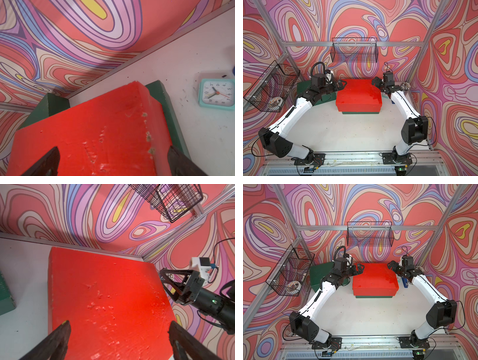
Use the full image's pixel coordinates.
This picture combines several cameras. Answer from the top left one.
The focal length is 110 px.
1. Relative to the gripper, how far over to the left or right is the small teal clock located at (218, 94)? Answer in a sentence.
To line the gripper up with the small teal clock located at (218, 94), it needs to move 22.4 cm to the right.
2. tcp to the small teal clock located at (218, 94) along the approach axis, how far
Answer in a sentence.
Counting only the direction the gripper points, the small teal clock located at (218, 94) is ahead of the jaw tips by 15.2 cm.
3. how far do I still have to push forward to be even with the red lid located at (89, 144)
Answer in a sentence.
Measured along the approach axis, the fingertips are short of the red lid located at (89, 144) by 2.9 cm.
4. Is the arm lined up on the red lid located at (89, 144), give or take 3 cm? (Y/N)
N.
